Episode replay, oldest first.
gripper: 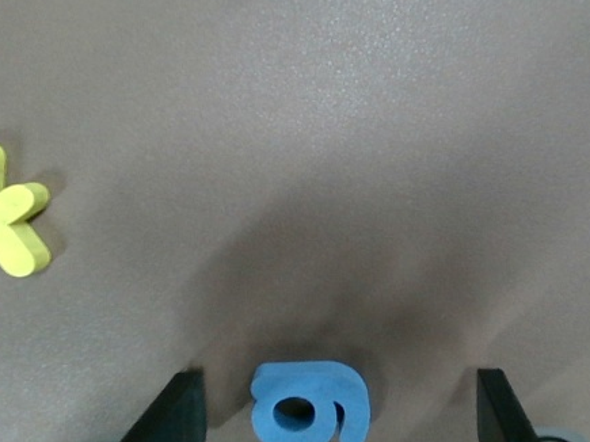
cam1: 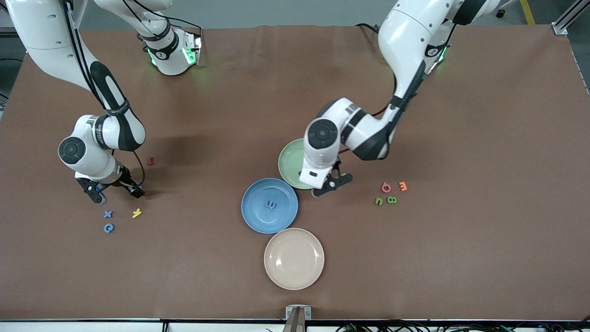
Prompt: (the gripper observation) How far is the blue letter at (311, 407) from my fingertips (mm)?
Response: Approximately 15 mm.

